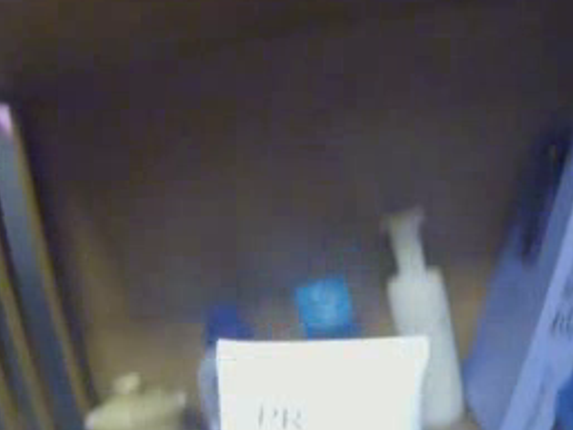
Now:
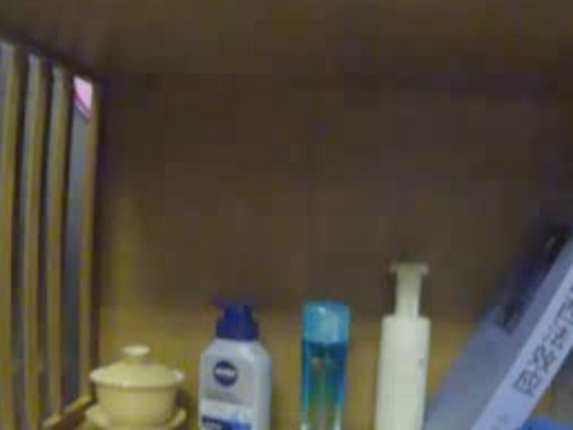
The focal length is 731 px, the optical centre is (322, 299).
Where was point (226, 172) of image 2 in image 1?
[174, 163]
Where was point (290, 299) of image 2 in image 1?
[279, 287]
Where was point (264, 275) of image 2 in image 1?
[246, 266]
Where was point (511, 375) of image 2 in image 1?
[545, 317]
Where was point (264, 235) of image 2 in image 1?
[235, 221]
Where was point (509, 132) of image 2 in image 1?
[472, 48]
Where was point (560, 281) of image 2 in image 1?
out of view
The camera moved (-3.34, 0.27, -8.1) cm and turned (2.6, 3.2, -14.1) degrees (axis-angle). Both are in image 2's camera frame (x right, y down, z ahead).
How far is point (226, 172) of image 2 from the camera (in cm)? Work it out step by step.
Same point in image 1: (174, 163)
Lens distortion: too large to triangulate
Depth ≈ 67.5 cm
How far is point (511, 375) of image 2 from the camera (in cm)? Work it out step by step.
Same point in image 1: (545, 317)
Lens distortion: too large to triangulate
Depth ≈ 51.7 cm
